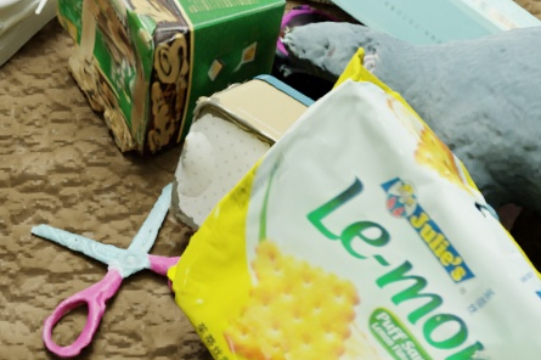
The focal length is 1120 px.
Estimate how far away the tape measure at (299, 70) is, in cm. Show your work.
Opposite edges: (321, 7), (303, 95)
Actual span ~ 5.8 cm
Span in pixels = sqrt((321 - 303)**2 + (95 - 7)**2) = 90 px
Depth = focal length * actual span / span in pixels = 1120 * 5.8 / 90 = 72.2 cm
